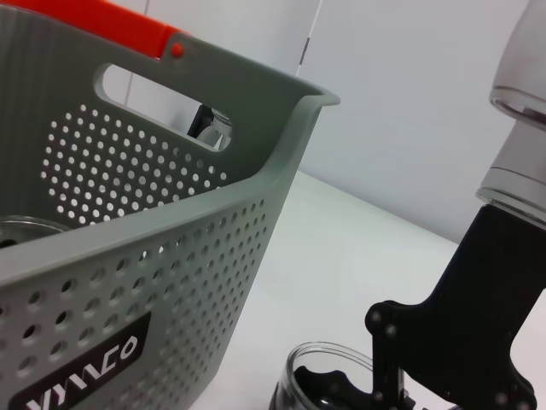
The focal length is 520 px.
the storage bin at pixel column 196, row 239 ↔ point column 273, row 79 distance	0.15m
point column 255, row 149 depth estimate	0.32m
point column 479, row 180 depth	0.78m
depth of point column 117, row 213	0.38m
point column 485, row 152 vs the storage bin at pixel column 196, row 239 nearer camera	the storage bin at pixel column 196, row 239
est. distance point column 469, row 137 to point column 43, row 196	0.60m
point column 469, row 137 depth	0.77m
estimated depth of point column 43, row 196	0.40m
